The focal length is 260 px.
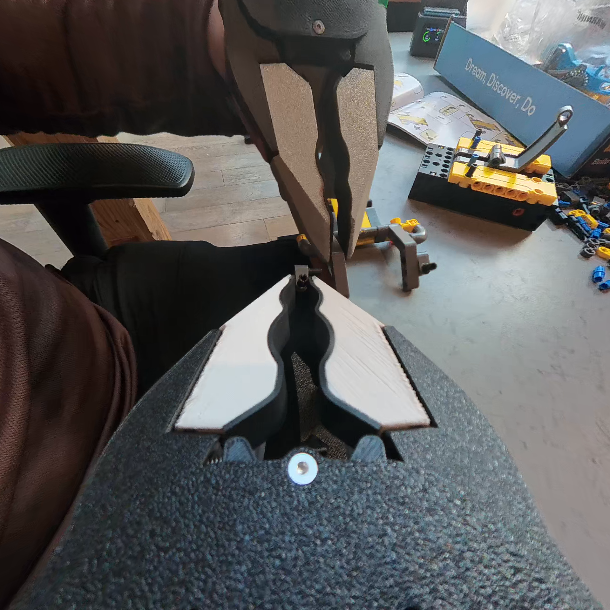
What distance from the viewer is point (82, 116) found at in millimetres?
227

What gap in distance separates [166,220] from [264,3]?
1297mm

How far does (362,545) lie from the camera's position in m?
0.042

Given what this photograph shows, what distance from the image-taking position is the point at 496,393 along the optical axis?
137 millimetres

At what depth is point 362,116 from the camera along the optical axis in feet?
0.470

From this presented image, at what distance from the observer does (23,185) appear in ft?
0.847

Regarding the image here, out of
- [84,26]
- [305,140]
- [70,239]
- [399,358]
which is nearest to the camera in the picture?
[399,358]

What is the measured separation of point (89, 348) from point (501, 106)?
1.653ft

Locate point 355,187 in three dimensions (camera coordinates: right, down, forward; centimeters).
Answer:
(2.9, -6.7, 14.7)

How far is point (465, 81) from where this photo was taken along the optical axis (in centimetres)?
35.8

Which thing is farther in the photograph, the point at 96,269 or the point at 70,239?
the point at 70,239

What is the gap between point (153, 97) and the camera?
218 millimetres

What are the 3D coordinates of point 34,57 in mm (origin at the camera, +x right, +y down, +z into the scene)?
(-203, -186, 192)

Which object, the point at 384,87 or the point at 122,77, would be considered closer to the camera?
the point at 384,87

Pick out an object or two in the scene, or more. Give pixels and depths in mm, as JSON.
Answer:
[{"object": "small grey connector", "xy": [300, 273], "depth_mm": 145}]

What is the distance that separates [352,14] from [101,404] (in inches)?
11.63

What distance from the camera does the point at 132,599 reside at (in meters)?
0.037

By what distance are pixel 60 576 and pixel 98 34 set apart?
0.303 metres
